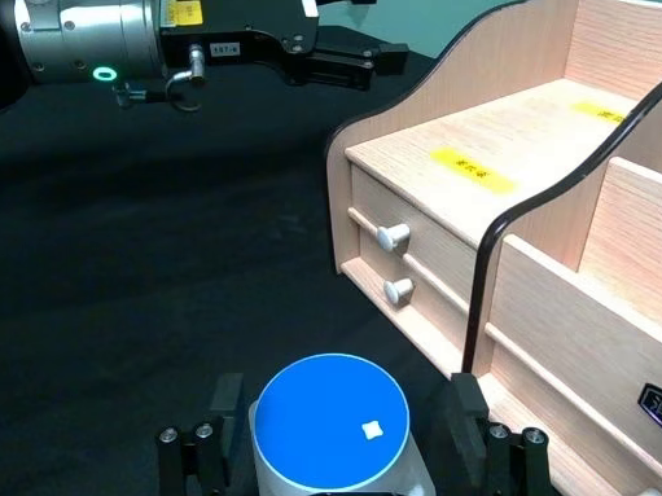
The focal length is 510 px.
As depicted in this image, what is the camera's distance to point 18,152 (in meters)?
0.49

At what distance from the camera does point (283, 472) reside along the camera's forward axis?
162 millimetres

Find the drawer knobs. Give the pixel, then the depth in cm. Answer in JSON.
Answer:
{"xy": [394, 233], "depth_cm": 24.7}

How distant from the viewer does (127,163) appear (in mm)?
458

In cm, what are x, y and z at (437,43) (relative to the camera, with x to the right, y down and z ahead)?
(13.3, -25.8, 63.2)

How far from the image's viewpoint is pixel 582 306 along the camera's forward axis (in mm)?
170

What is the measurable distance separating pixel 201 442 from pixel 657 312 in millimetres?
186

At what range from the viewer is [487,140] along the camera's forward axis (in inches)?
10.64

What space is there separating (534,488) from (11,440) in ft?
0.77

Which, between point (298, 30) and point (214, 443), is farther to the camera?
point (298, 30)

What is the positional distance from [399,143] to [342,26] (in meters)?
0.60

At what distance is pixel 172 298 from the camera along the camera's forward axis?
311 mm

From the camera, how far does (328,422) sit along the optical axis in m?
0.17

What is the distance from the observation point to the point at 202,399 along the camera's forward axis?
0.25m

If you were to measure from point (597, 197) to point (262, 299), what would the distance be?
185 mm

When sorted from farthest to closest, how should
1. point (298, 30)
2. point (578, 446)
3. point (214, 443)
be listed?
point (298, 30)
point (578, 446)
point (214, 443)

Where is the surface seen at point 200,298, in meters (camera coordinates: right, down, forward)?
(-0.079, 0.030, 0.310)

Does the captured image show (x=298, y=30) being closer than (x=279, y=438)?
No
